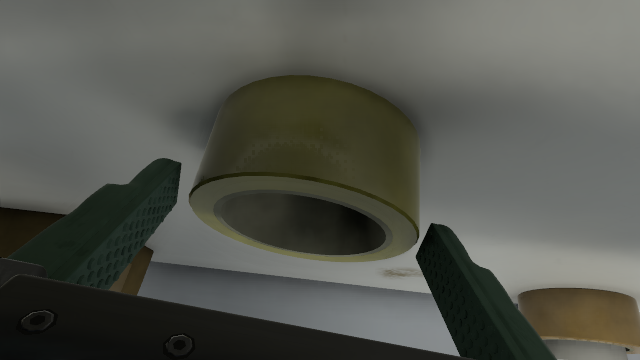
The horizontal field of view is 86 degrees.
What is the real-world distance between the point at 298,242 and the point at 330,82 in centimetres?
9.8

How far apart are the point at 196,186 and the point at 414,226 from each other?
0.087m

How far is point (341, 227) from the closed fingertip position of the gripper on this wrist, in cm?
4.7

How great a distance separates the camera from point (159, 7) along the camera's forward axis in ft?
0.383

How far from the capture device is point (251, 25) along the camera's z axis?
118 mm

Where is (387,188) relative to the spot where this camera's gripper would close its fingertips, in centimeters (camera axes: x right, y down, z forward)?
(3.0, -1.2, -3.0)

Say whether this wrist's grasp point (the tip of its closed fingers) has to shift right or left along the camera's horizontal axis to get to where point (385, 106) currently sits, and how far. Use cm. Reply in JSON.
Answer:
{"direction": "right", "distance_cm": 3.2}

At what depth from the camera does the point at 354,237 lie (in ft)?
0.608

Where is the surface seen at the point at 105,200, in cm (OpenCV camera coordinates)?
(-6.4, 0.6, 10.2)

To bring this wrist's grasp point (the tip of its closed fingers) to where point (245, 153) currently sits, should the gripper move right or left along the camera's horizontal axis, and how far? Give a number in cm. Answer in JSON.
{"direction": "left", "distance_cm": 2.0}

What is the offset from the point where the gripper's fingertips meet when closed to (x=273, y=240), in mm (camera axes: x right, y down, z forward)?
(-20, 19, 38)

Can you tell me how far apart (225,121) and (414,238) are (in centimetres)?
9.3

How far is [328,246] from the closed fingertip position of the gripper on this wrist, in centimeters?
4.7

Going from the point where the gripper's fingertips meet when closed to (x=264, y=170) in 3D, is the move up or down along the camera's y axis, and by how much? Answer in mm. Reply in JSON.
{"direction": "up", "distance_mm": 18}

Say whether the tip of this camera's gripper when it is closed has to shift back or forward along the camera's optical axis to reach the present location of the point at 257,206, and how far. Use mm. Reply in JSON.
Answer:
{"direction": "forward", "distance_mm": 38}

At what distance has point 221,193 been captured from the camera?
13.3 cm

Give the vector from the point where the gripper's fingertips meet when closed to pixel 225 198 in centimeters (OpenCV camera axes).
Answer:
(-3.2, -0.7, -1.4)

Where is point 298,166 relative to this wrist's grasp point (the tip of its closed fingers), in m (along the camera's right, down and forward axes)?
(-0.001, -0.019, -0.038)

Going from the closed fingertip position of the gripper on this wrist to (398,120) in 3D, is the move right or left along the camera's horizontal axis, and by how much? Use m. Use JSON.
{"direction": "right", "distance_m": 0.038}

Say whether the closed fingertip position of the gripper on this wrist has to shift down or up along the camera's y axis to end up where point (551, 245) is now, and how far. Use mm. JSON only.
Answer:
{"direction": "down", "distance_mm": 33}
